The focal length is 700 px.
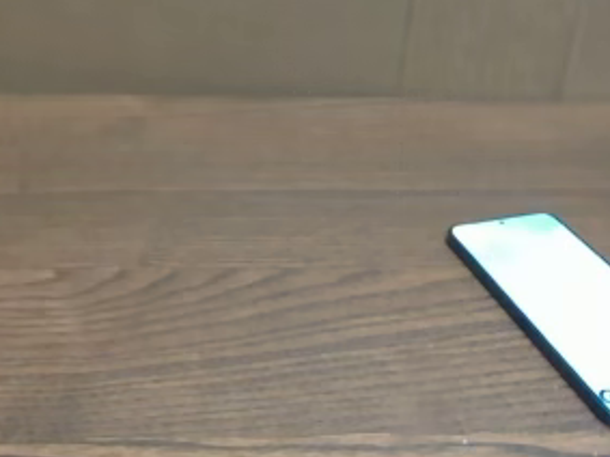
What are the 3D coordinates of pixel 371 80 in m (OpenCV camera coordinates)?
(0.058, -0.132, 0.625)

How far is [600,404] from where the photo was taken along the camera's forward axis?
12.96 inches

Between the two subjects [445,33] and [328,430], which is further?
[445,33]

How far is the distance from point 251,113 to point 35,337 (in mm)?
299

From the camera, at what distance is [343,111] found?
23.66 inches

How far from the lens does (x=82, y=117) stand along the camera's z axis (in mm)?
559

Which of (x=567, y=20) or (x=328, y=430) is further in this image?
(x=567, y=20)

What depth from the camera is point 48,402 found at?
0.311 metres

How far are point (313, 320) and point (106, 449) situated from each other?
12.6cm

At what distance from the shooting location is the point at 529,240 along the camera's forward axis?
17.02 inches

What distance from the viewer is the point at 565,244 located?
0.430 meters

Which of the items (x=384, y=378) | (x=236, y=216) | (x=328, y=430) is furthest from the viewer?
(x=236, y=216)

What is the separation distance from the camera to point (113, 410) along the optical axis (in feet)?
1.019

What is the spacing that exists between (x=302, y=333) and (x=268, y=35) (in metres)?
0.321

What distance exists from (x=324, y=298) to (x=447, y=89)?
31.9 cm

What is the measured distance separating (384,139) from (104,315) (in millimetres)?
282

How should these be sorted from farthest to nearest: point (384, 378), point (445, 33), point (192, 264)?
point (445, 33), point (192, 264), point (384, 378)

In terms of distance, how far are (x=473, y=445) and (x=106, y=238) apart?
0.779 feet

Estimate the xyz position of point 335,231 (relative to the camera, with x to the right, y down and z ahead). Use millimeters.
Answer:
(18, 2, 442)

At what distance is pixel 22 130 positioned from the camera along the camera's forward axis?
1.752 ft

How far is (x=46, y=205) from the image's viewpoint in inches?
17.56

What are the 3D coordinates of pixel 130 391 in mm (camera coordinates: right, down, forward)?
(-81, 74, 321)

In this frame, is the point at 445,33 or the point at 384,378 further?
the point at 445,33
